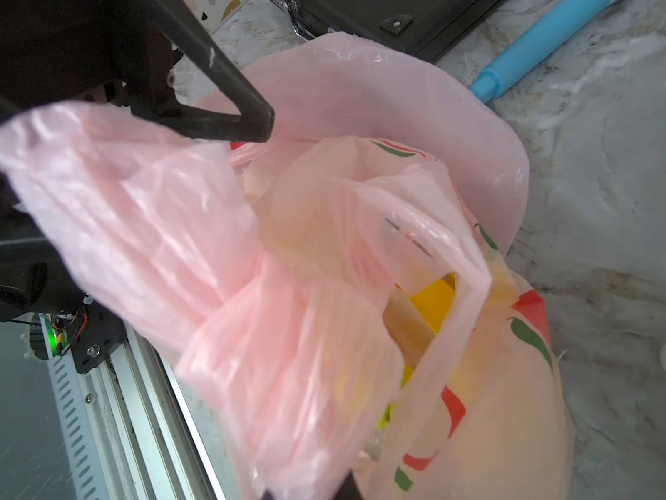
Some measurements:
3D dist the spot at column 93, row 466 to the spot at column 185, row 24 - 16.3 inches.
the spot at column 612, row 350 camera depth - 9.3 inches.
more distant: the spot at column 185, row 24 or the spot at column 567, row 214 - The spot at column 567, row 214.
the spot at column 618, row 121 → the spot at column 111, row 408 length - 23.6 inches.
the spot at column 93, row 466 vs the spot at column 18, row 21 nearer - The spot at column 18, row 21.
